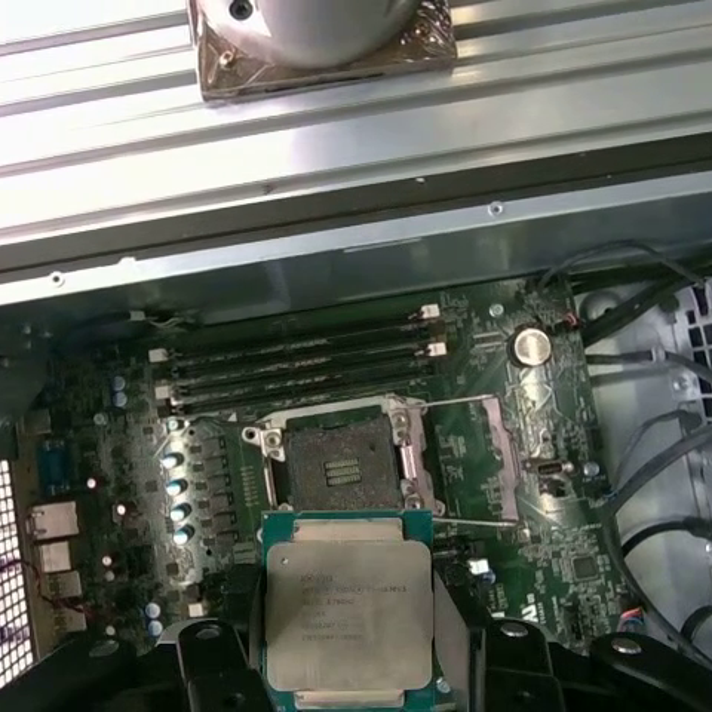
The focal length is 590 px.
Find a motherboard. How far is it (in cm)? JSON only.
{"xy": [444, 401], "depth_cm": 32.4}
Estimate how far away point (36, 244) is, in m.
0.183
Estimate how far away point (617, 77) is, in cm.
35.5
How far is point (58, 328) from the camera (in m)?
0.278
